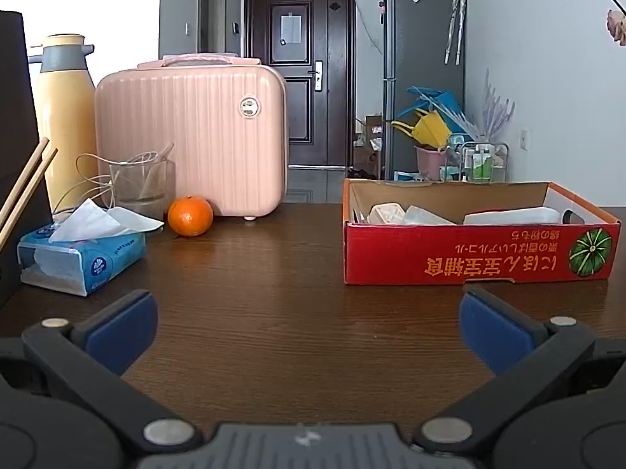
### The orange at <190, 216> — how wide is it in reality? In inches, please. Leave out the unit.
2.6

### Report the depth value at the orange at <190, 216>. In inches, please. Leave out the unit.
25.6

